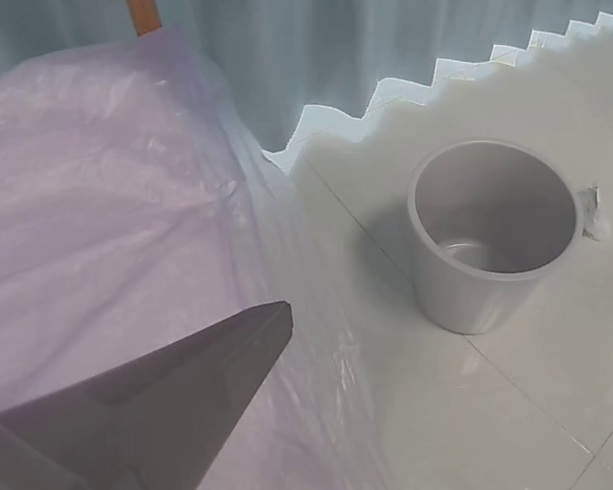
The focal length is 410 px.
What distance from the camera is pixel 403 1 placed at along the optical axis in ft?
2.28

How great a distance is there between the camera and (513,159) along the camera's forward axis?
19.08 inches

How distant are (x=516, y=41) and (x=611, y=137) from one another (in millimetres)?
404

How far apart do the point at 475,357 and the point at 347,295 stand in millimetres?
215

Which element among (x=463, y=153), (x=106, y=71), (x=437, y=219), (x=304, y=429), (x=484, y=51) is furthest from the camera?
(x=484, y=51)

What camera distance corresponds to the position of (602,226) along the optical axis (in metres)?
0.64

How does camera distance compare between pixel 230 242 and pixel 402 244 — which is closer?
pixel 230 242

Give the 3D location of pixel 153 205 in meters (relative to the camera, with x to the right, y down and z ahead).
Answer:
(-0.082, -0.017, 0.228)

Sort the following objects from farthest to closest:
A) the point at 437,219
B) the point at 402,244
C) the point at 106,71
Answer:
the point at 402,244 > the point at 437,219 > the point at 106,71

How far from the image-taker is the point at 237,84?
64.3cm

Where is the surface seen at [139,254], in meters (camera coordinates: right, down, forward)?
(-0.083, 0.008, 0.215)

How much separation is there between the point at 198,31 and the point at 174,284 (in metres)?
0.49

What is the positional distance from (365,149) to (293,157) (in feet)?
0.49

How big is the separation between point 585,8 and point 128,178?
1.36 metres

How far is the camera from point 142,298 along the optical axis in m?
0.20

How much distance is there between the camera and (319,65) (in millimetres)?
722

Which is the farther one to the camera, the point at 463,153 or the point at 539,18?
the point at 539,18

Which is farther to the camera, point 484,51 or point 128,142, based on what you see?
point 484,51

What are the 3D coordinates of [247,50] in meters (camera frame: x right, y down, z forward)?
(-0.103, -0.280, 0.588)

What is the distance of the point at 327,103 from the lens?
2.621ft

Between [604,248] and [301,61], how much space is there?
671 mm

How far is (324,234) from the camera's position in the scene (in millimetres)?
739

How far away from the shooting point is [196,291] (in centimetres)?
20.3
